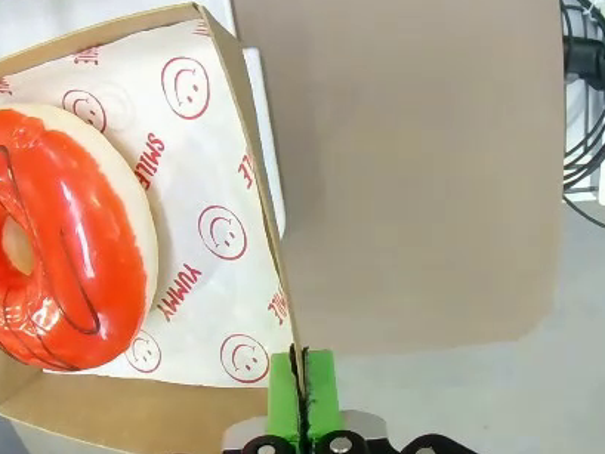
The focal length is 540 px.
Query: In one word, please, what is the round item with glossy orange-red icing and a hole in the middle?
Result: Donut
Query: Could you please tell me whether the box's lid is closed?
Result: No, it is open.
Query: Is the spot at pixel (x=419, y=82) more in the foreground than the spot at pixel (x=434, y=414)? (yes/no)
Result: Yes
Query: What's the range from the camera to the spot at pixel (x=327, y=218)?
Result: ~46.3 cm
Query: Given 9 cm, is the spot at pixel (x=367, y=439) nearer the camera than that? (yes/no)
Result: No
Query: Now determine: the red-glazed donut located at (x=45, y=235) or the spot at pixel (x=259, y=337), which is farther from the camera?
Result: The spot at pixel (x=259, y=337)
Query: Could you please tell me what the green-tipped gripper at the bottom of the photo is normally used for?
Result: Grasping and holding objects
